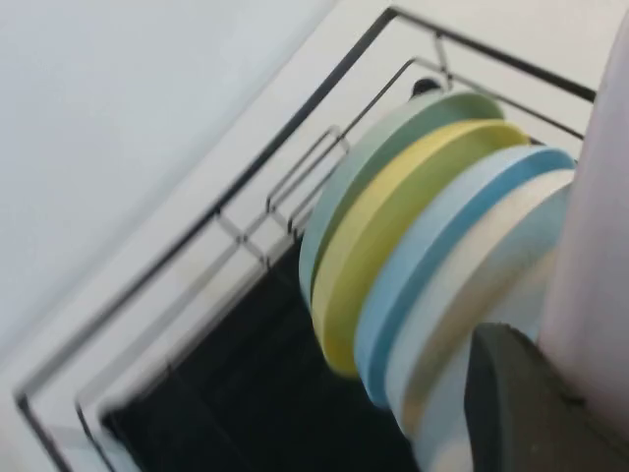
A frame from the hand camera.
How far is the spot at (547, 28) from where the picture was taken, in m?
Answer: 0.535 meters
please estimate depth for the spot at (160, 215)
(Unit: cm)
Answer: 59.2 centimeters
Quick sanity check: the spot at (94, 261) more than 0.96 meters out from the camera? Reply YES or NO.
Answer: NO
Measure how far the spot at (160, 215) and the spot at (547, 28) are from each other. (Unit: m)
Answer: 0.400 meters
